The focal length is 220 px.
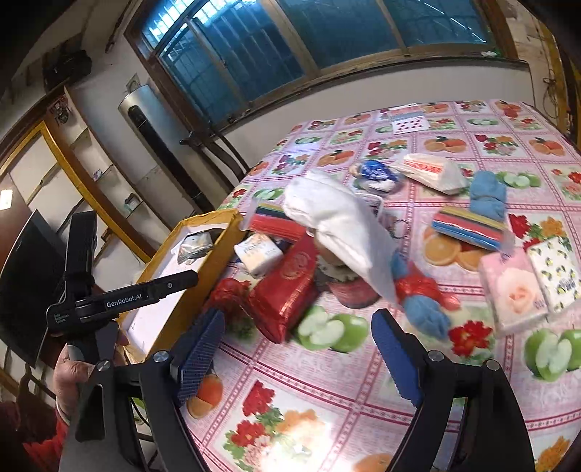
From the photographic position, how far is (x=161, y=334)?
255 millimetres

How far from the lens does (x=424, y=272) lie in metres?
0.203

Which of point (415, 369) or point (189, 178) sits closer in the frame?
point (415, 369)

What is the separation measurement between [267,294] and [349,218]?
14.6cm

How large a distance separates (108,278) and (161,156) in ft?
4.063

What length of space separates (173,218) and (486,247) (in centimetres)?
244.4

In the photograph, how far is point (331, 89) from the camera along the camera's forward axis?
112.7cm

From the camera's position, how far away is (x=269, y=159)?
0.607m

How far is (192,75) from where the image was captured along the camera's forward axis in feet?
4.956

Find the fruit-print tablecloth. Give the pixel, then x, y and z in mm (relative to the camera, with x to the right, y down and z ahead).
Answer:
[472, 145], at (329, -197, 286)

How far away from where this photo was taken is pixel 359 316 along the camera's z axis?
209 mm

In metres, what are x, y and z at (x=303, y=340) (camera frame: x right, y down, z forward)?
(0.008, 0.094, 0.218)

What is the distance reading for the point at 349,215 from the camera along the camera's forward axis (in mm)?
146

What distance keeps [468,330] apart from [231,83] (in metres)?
2.038

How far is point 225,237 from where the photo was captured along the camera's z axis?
370 millimetres

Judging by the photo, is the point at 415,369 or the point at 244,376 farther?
the point at 244,376

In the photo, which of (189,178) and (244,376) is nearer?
(244,376)

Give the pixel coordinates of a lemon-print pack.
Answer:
(554, 276)

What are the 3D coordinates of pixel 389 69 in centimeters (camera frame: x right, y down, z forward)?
(52.7, -102.3, 87.3)
